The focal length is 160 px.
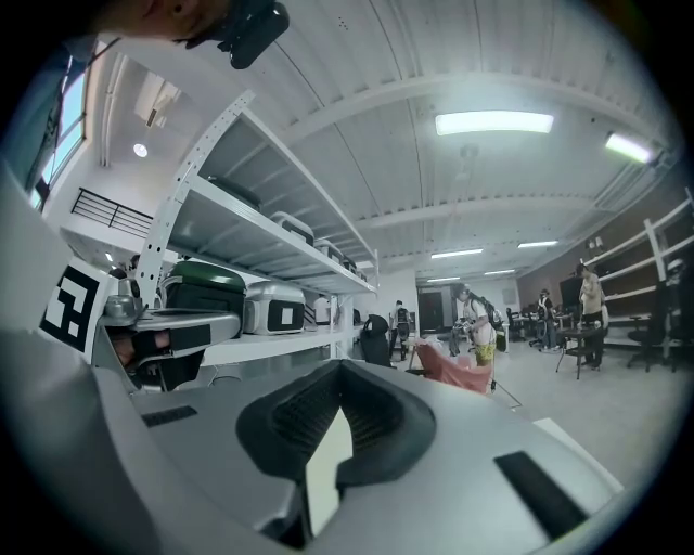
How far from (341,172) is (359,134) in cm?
55.6

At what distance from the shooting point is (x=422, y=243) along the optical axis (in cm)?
355.4

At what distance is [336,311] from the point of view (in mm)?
2112

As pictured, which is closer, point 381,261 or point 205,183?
point 205,183

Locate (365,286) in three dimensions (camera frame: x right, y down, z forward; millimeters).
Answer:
(224, 53, 1476)

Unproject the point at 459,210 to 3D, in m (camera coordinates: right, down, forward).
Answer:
(1.836, -1.095, 2.101)

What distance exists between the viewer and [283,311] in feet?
2.468

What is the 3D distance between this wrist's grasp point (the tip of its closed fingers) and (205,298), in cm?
51.5

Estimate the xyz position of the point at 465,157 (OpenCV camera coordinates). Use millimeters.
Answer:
(1130, -1123, 1054)

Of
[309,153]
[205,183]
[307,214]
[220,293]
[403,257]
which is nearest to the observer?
[205,183]

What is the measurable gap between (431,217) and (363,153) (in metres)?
1.494

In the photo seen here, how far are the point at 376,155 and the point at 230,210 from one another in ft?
6.011

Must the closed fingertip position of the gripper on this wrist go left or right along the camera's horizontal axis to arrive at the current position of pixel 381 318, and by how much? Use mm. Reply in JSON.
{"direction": "right", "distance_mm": 338}

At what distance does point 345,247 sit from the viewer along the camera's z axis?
1.686 m

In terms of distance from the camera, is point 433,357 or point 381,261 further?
point 381,261

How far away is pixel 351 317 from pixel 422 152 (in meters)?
2.236

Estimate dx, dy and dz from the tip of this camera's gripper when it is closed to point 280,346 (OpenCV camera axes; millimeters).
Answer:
(-204, 173, 415)

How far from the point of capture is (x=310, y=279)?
4.194ft

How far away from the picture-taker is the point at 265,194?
894 millimetres

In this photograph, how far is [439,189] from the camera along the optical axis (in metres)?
1.935

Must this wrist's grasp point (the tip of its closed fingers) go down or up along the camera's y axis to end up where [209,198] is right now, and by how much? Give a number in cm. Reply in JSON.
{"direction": "up", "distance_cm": 27.2}

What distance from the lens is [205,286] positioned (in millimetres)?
419

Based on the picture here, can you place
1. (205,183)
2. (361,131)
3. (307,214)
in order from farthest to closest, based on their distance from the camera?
(361,131) → (307,214) → (205,183)

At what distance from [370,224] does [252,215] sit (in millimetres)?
2541

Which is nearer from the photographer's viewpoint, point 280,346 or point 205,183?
point 205,183

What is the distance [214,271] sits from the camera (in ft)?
1.515

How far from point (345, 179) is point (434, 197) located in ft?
4.509
